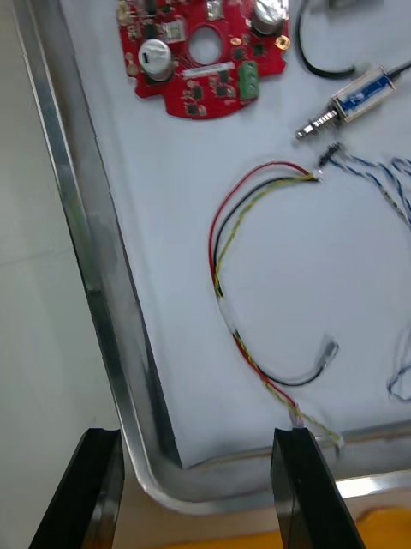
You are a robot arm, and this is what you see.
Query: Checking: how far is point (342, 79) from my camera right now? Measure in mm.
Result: Estimated at 187mm.
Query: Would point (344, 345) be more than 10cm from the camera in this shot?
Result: yes
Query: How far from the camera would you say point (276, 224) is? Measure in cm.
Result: The camera is 20.3cm from point (276, 224).
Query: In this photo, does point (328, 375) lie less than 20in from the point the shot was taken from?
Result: yes
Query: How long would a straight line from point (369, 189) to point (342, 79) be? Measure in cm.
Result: My estimate is 6.3cm.
